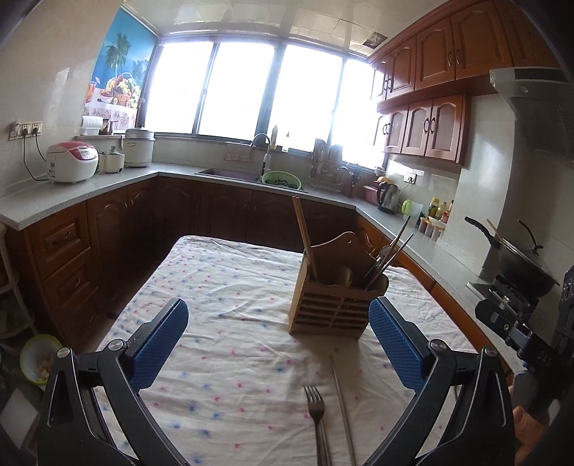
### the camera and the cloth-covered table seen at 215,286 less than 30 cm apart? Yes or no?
no

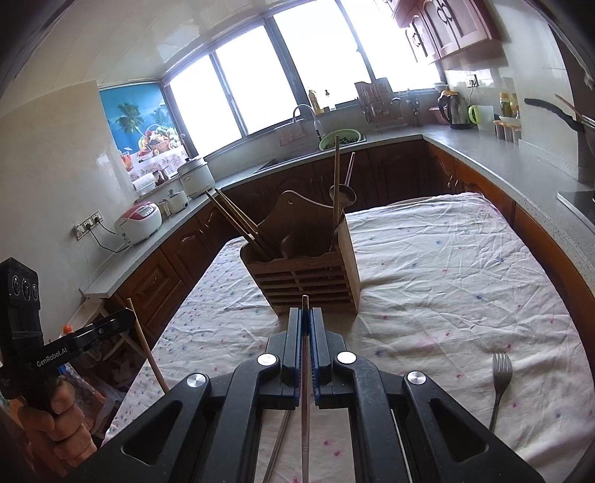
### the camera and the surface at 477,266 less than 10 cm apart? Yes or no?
no

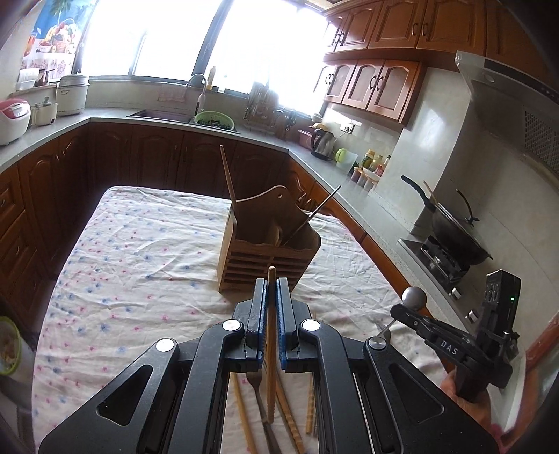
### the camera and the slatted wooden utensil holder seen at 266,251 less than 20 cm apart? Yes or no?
no

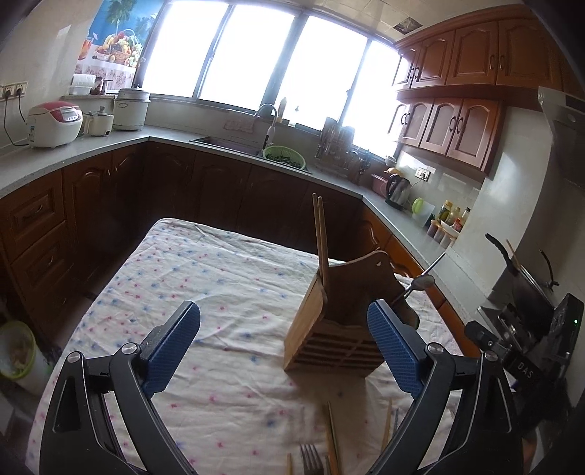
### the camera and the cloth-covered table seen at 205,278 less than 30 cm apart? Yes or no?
no

